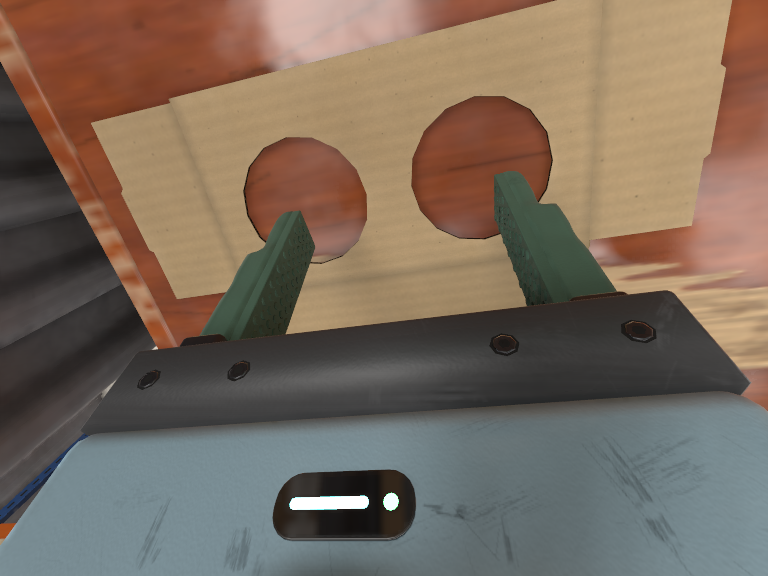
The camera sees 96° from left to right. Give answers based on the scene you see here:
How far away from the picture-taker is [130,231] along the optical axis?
0.717 feet

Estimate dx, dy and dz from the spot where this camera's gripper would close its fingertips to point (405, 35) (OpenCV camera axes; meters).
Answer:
(0.005, -0.086, 0.012)

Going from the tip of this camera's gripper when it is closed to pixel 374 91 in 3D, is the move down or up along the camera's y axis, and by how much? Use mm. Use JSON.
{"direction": "up", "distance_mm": 65}

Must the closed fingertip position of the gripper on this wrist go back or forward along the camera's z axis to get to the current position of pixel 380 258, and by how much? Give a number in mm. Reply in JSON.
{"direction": "forward", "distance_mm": 58}

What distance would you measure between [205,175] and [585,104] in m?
0.20

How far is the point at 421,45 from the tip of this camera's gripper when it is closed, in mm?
82

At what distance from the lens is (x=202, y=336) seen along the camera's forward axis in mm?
93

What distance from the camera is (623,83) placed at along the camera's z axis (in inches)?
6.27

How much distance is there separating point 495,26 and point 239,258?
18.3 centimetres

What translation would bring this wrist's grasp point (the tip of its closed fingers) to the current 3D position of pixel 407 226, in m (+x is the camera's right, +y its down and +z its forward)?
(0.008, -0.003, 0.048)

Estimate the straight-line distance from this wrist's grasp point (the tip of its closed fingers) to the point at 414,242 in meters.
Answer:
0.05

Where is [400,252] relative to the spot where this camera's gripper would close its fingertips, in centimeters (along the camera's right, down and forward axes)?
(0.4, 1.1, 5.6)

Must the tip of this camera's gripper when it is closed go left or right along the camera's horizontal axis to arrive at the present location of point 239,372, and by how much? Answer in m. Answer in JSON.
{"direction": "left", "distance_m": 0.034}

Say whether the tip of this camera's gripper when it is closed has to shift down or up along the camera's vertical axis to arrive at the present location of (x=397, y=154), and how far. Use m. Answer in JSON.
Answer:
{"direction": "up", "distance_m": 0.038}

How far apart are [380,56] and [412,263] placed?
10.6cm

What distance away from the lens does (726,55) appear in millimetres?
153

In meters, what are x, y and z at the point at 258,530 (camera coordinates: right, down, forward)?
(-0.016, 0.032, 0.045)

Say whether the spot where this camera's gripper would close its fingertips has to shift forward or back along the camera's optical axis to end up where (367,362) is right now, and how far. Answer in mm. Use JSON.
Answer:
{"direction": "back", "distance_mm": 87}

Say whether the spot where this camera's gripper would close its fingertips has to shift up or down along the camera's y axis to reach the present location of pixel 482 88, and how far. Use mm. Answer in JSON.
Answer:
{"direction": "up", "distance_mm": 63}

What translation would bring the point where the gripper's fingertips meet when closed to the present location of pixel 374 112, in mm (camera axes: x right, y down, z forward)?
(-10, -56, 25)
